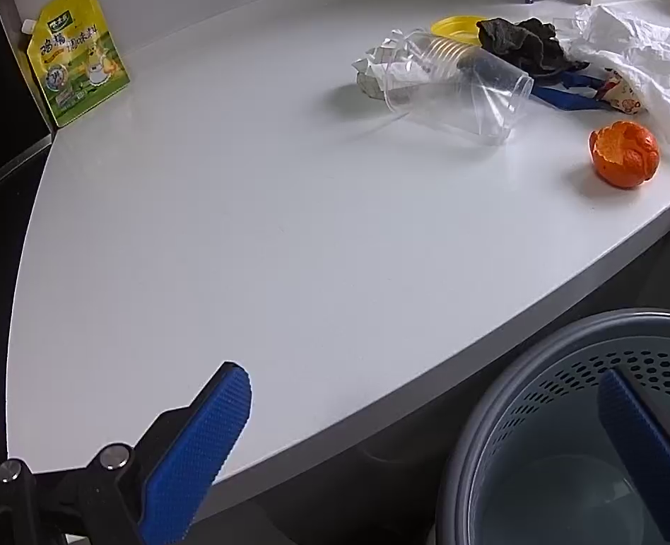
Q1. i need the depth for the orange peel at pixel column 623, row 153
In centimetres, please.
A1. 20.8 centimetres

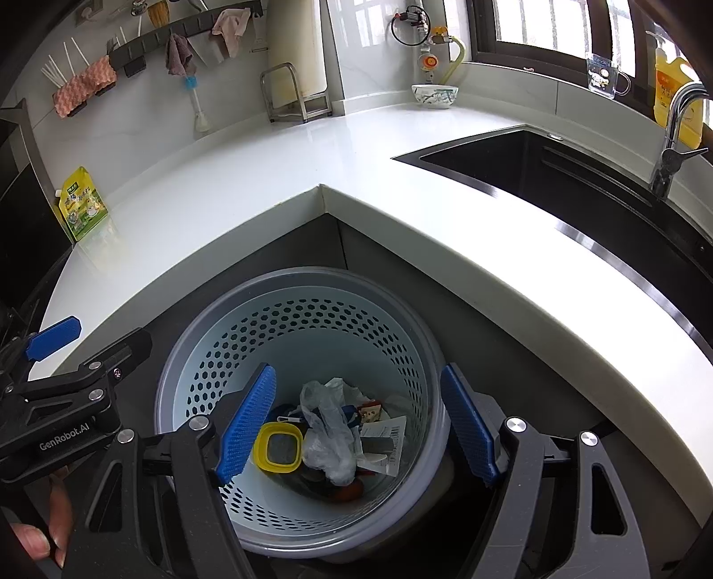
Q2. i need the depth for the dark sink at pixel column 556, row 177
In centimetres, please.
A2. 40.9 centimetres

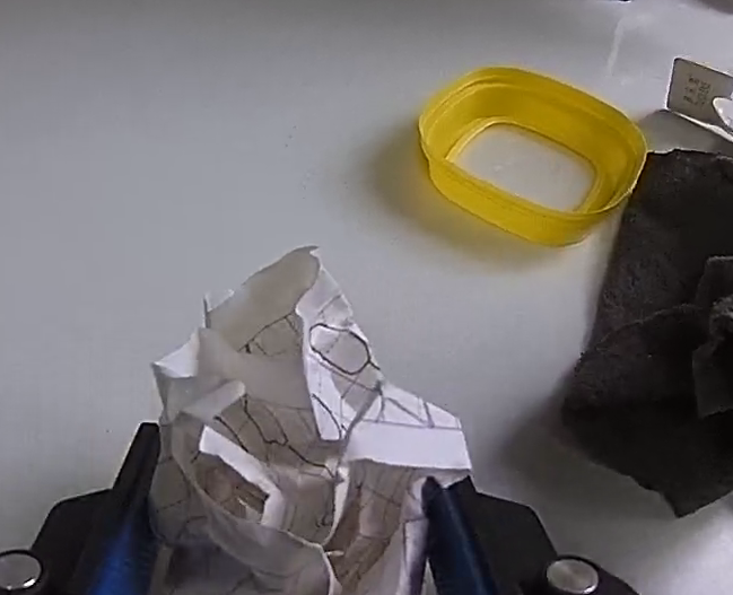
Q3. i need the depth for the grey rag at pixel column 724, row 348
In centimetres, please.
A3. 12.2 centimetres

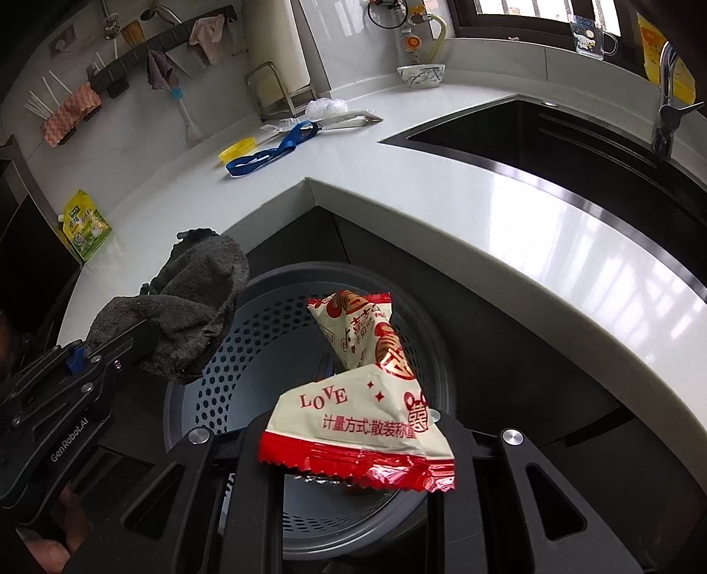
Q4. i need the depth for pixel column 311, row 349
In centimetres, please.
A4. 35.7 centimetres

